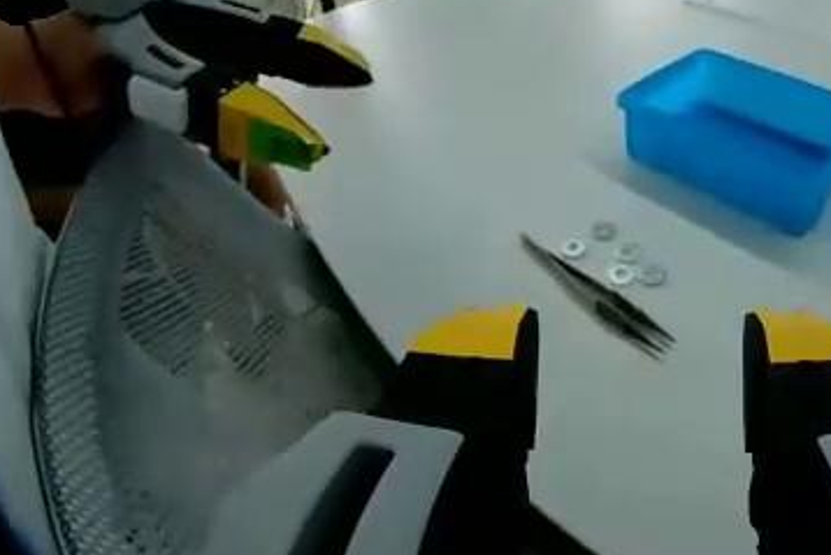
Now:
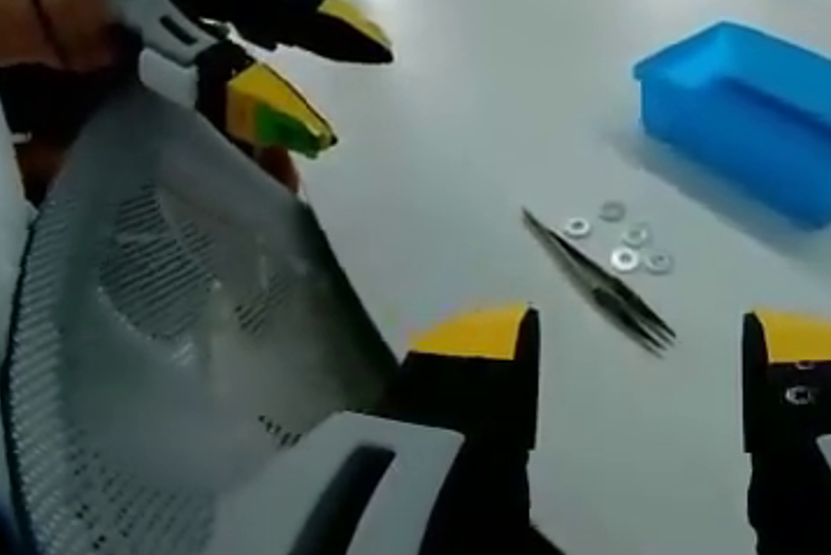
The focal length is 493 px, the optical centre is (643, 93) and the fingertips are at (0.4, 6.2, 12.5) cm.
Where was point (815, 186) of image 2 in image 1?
[793, 198]
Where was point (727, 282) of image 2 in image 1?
[718, 289]
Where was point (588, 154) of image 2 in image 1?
[573, 177]
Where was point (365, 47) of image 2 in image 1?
[346, 70]
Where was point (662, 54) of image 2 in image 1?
[642, 83]
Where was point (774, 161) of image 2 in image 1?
[754, 176]
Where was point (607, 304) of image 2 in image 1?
[608, 317]
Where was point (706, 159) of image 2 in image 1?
[689, 178]
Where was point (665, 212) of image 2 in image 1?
[653, 228]
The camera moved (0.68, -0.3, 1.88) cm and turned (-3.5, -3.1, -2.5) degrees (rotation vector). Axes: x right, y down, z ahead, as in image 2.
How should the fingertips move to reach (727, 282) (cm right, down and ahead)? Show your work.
In image 1: (718, 289)
Lens distortion: too large to triangulate
Depth ≈ 25.4 cm
Right of the camera ≈ 4.6 cm
Down from the camera ≈ 10.4 cm
From the fingertips = (right, down, depth) − fingertips = (4.6, 10.4, 25.4) − (0.4, 6.2, 12.5) = (4.2, 4.2, 12.9) cm
Would the fingertips close on that exact spot? no
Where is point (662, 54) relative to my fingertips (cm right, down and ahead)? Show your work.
In image 1: (642, 83)
Lens distortion: small
Without the rotation = (642, 83) rotated by (3.5, 3.1, 2.5) degrees = (670, 53)
Disparity in x = 670 − 662 = 8 px, too small to triangulate
Depth ≈ 36.3 cm
Right of the camera = (x − centre x) × depth / focal length = (662 − 643) × 36.3 / 493 = 1.4 cm
Down from the camera = (y − centre y) × depth / focal length = (54 − 93) × 36.3 / 493 = -2.9 cm
From the fingertips = (right, down, depth) − fingertips = (1.4, -2.9, 36.3) − (0.4, 6.2, 12.5) = (1.0, -9.1, 23.8) cm
Would the fingertips close on that exact spot? no
